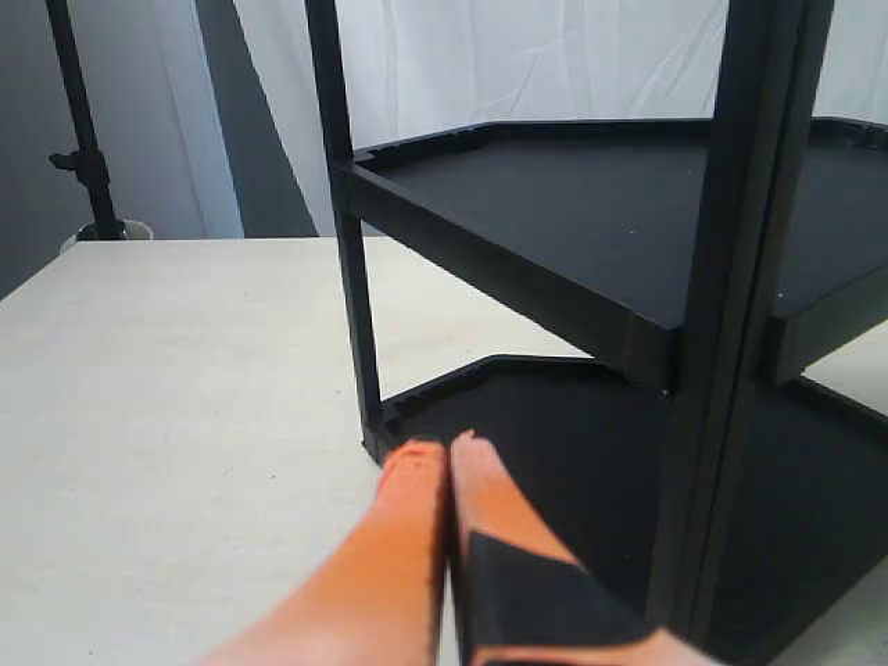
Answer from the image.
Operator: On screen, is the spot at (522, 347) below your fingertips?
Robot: no
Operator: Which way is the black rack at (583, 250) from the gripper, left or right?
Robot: right
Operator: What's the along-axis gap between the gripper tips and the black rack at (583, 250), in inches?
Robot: 5.3in
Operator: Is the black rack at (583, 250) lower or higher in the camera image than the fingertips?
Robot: higher
